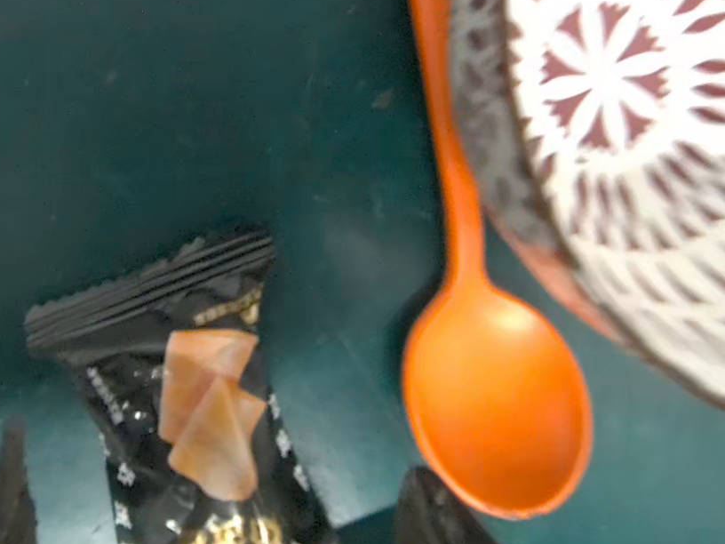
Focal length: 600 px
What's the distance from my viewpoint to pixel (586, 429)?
15.5 cm from the camera.
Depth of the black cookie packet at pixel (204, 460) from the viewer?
Close to 12.5 cm.
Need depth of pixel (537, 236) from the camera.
About 9.8 cm from the camera.
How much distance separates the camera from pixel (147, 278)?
12.1 cm.
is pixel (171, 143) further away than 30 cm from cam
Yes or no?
no
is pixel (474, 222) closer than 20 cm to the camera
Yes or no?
yes
